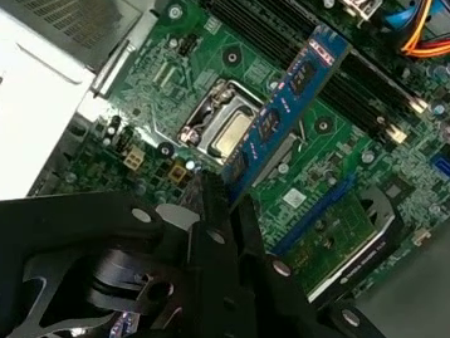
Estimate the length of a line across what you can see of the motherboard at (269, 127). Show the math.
Real span ≈ 24.0 cm
Edges: (145, 41), (429, 238)
Apparent span = √((429 - 145)² + (238 - 41)²) = 346 px
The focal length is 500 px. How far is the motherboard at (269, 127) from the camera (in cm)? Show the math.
Distance from the camera = focal length · real span / apparent span = 500 · 24.0 / 346 = 34.7 cm
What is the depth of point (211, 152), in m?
0.333
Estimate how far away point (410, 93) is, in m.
0.298
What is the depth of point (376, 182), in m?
0.344
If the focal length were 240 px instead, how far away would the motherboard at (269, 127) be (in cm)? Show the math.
Distance from the camera = focal length · real span / apparent span = 240 · 24.0 / 346 = 16.6 cm
